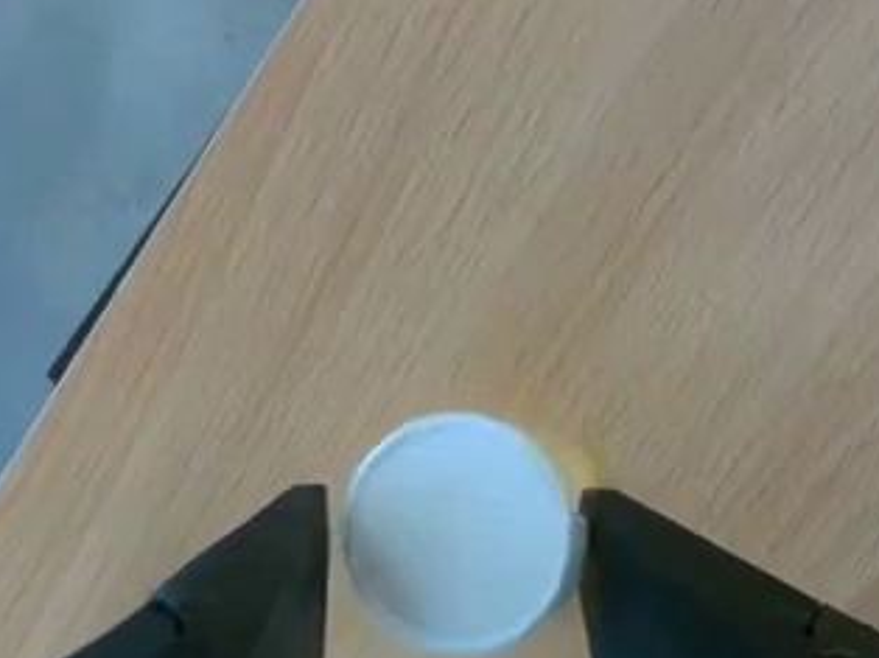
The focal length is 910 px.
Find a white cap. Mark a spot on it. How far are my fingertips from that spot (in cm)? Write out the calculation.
Where the fingertips would meet: at (471, 533), depth: about 11.0 cm
White cap: at (382, 597), depth: about 9.8 cm
Forward = object depth - fingertip depth = 9.8 - 11.0 = -1.2 cm
Right of the fingertips: about -1.1 cm
Down from the fingertips: about 0.5 cm
Distance = sqrt(forward^2 + right^2 + down^2) = sqrt((-1.2)^2 + (-1.1)^2 + 0.5^2) = 1.7 cm
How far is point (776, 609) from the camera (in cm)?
7.4
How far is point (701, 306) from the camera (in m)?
0.15
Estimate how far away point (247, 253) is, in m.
0.17
